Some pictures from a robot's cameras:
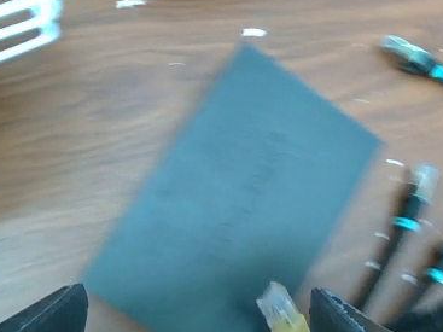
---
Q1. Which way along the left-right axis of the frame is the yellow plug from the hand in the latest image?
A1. right

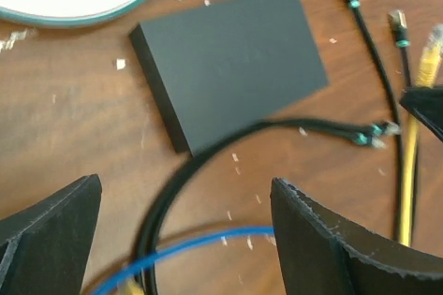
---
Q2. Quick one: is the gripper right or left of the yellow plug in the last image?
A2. right

